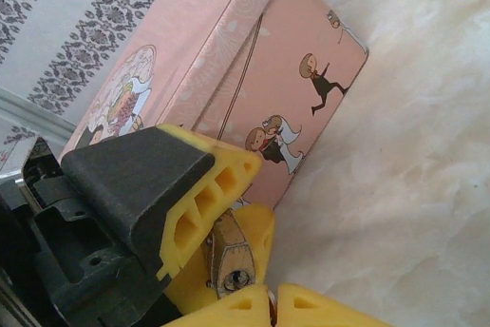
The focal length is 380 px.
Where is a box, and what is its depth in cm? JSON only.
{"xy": [249, 55], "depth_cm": 17.9}
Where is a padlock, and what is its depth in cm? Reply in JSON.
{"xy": [230, 264], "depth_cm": 13.4}
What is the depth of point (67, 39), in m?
0.637
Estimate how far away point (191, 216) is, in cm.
11.0
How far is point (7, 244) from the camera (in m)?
0.094
